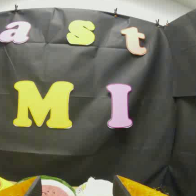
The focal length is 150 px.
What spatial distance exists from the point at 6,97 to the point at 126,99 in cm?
74.4

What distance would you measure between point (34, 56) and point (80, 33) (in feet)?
1.216

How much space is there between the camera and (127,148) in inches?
33.84

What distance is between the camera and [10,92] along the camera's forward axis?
0.778 metres

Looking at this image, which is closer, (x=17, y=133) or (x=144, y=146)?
(x=17, y=133)

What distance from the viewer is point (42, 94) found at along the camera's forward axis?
0.820 metres

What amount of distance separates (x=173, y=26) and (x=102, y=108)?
1004mm

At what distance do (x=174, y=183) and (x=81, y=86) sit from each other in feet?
3.219

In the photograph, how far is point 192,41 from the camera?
0.798 m

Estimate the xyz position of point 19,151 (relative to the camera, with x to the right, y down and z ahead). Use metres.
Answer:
(-0.444, 0.342, 0.699)

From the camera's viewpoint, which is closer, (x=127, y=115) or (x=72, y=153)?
(x=72, y=153)

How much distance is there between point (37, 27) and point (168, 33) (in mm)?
1054

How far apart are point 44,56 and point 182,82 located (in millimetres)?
942

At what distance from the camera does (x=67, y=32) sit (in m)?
0.938

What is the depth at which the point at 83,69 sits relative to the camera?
0.911 m

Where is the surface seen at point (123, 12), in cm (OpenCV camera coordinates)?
(24.7, -87.6, 107.1)

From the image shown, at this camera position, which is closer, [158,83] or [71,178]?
[71,178]

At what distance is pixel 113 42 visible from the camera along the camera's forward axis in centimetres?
100.5

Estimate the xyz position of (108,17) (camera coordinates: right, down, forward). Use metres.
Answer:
(0.106, -0.775, 1.037)

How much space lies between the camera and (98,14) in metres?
1.012

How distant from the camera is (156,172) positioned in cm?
83.4
